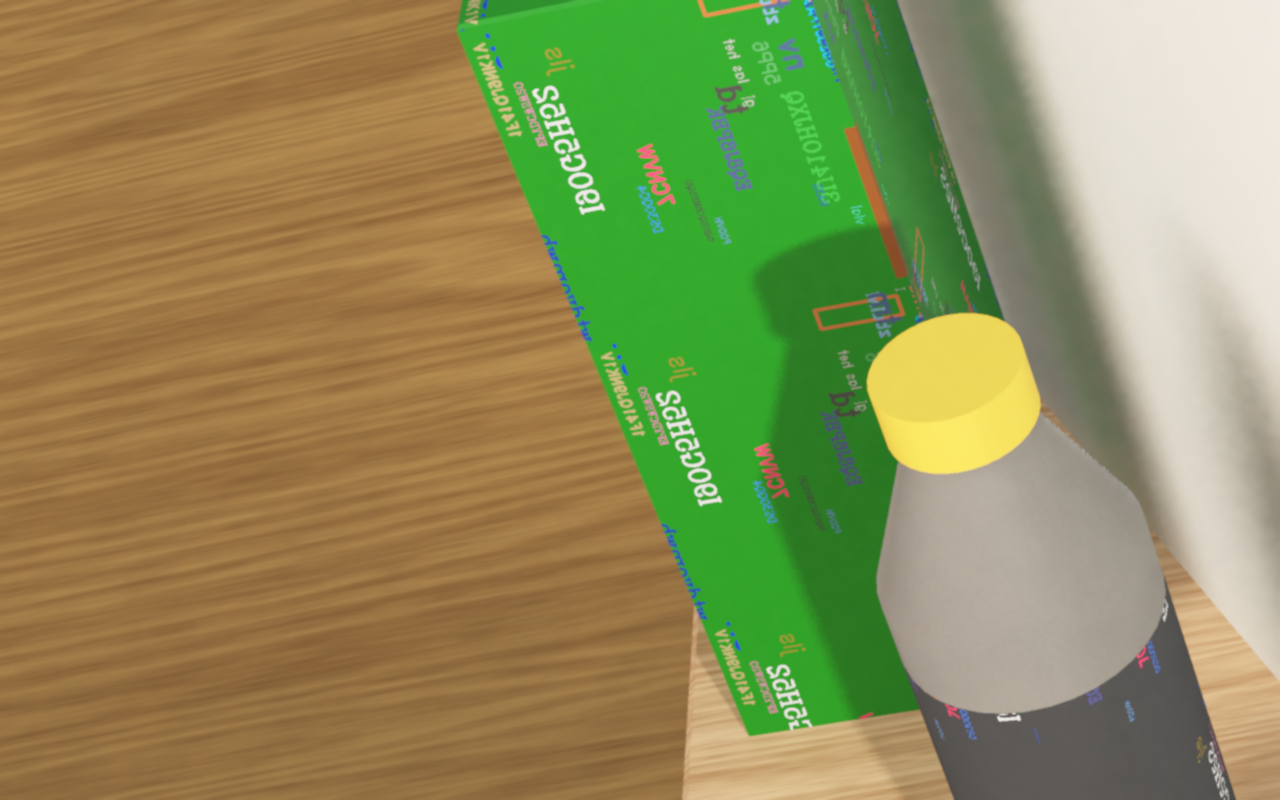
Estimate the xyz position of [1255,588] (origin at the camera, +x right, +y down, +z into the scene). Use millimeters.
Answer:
(131, 40, 960)

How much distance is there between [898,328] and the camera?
0.93 metres

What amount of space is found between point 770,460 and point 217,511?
53.40 inches

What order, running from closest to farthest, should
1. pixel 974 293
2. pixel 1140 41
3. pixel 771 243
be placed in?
pixel 1140 41 → pixel 771 243 → pixel 974 293

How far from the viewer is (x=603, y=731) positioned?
208.5 cm

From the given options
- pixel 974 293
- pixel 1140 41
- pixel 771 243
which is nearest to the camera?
pixel 1140 41

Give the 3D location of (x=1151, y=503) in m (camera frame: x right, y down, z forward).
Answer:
(0.115, 0.023, 1.017)

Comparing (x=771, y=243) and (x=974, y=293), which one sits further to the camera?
(x=974, y=293)

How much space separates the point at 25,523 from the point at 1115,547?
5.054 ft

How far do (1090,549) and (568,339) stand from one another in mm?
1471

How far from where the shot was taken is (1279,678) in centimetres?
98.0

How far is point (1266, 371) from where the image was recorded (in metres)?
0.86

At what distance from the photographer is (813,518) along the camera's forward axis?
38.27 inches

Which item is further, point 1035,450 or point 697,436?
point 697,436

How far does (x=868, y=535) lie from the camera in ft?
3.20

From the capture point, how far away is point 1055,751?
866 mm

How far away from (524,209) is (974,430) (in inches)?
62.54

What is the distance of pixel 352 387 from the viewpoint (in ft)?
7.67

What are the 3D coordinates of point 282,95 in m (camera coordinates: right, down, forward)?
(-0.203, -0.173, 2.563)

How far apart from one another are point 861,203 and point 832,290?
24mm

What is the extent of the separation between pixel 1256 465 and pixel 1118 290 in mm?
59

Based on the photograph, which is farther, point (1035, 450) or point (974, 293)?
point (974, 293)

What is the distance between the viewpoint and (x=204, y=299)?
2.44 metres
